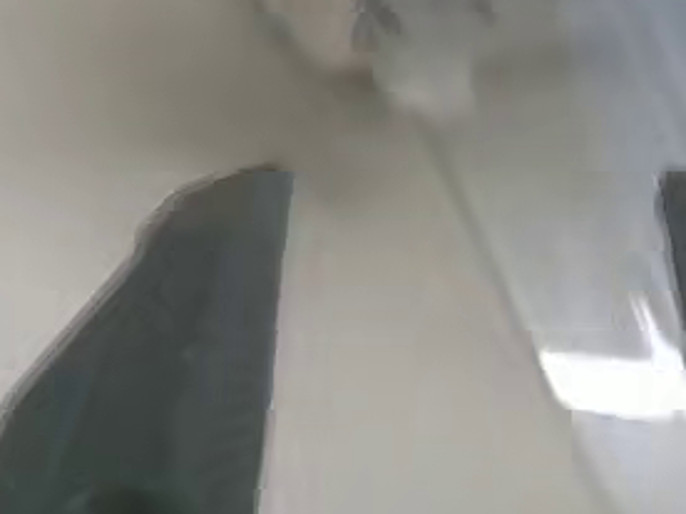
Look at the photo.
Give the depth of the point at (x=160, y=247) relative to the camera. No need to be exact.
Estimated at 83 mm.
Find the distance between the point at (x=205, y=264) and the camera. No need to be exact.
It's roughly 79 mm from the lens.
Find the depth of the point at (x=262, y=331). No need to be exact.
Around 86 mm.
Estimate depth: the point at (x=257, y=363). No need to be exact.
I'd estimate 84 mm.
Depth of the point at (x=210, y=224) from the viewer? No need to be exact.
I'd estimate 85 mm.
